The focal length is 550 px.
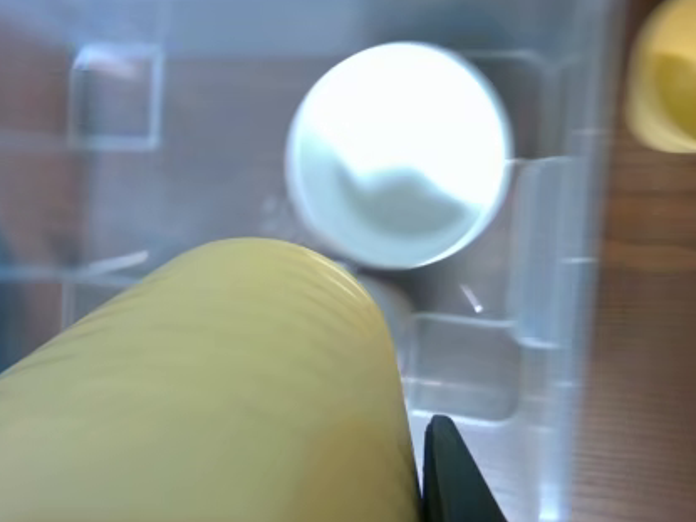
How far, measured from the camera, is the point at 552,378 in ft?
1.113

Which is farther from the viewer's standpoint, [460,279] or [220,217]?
[220,217]

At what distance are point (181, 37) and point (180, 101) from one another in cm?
4.6

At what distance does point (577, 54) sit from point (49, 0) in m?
0.359

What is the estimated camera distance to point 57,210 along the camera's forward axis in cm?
45.6

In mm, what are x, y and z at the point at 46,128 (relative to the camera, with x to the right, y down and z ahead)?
(-236, -105, 455)

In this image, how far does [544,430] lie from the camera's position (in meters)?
0.343

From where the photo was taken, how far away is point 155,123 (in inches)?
16.49

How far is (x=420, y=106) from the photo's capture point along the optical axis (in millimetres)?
303

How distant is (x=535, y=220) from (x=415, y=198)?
79mm

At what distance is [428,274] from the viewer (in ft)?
1.184

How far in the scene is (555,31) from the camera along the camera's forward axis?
32.7 centimetres

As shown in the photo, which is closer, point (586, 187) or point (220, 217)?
point (586, 187)

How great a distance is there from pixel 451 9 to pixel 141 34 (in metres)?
0.230

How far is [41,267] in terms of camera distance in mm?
464

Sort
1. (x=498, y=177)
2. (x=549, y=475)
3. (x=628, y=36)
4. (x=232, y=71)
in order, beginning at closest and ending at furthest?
(x=498, y=177) → (x=628, y=36) → (x=549, y=475) → (x=232, y=71)

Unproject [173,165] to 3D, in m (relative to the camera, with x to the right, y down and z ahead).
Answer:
(-0.127, -0.070, 0.416)

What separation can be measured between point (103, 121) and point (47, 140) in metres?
0.055

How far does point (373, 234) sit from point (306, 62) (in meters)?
0.135

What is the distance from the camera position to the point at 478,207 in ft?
0.965

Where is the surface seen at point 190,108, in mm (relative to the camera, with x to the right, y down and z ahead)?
(-113, -111, 408)

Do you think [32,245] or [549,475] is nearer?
[549,475]

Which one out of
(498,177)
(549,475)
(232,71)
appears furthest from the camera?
(232,71)
